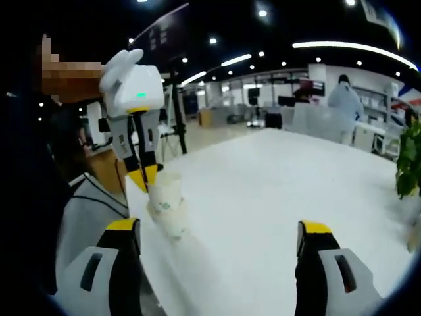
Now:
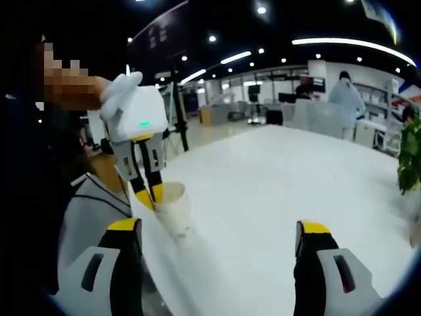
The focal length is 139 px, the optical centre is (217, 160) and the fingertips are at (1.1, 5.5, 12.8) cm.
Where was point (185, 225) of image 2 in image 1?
[181, 227]
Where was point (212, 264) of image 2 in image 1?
[208, 267]
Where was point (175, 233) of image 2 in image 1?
[171, 235]
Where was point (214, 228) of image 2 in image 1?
[210, 230]
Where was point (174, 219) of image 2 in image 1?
[170, 221]
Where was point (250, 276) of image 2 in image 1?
[246, 279]
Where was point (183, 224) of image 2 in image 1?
[180, 226]
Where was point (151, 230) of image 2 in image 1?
[148, 232]
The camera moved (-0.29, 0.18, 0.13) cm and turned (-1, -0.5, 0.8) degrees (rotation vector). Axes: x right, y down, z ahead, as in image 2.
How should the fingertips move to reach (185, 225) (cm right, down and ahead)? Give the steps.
Match in image 1: (181, 227)
Lens distortion: too large to triangulate
Depth: about 23.1 cm
Right of the camera: about -5.9 cm
Down from the camera: about 12.0 cm
From the fingertips = (right, down, depth) - fingertips = (-5.9, 12.0, 23.1) - (1.1, 5.5, 12.8) = (-7.0, 6.5, 10.3) cm
If I closed now, would that point be between the fingertips? no
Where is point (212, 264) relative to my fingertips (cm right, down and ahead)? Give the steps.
Match in image 1: (208, 267)
Lens distortion: too large to triangulate
Depth: about 20.4 cm
Right of the camera: about -0.8 cm
Down from the camera: about 19.4 cm
From the fingertips = (right, down, depth) - fingertips = (-0.8, 19.4, 20.4) - (1.1, 5.5, 12.8) = (-1.9, 13.9, 7.6) cm
If I closed now, would that point be between the fingertips? no
